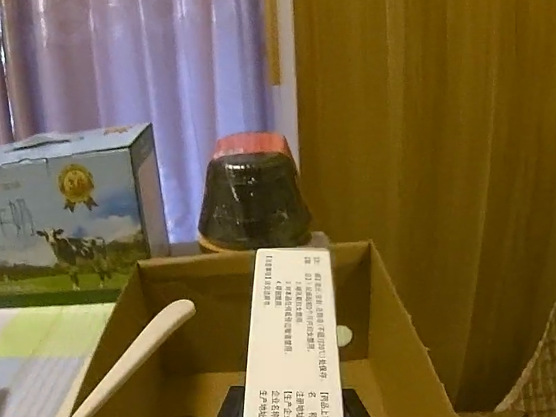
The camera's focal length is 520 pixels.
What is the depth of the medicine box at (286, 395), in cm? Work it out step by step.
Actual size ≈ 2.4 cm
Edges: (244, 396), (342, 394)
Size in the image = sqrt((342 - 244)^2 + (396 - 394)^2) = 98 px
Distance from the camera = focal length * actual size / size in the image = 520 * 2.4 / 98 = 12.7 cm
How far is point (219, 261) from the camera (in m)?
0.443
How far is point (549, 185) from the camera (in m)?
0.786
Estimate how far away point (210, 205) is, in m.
0.559
